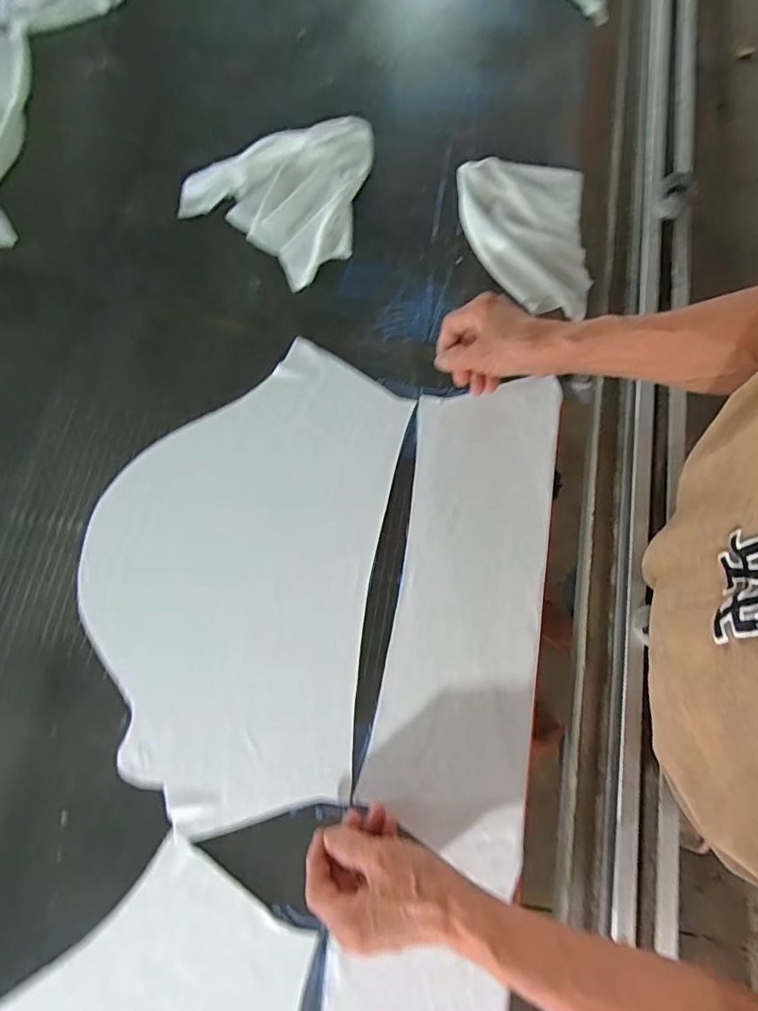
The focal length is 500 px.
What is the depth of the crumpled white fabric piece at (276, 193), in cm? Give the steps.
Opposite edges: (181, 186), (362, 186)
True size ≈ 21.8 cm
Size in the image = 362 - 181 = 181 px
Depth = focal length * true size / size in the image = 500 * 21.8 / 181 = 60.2 cm
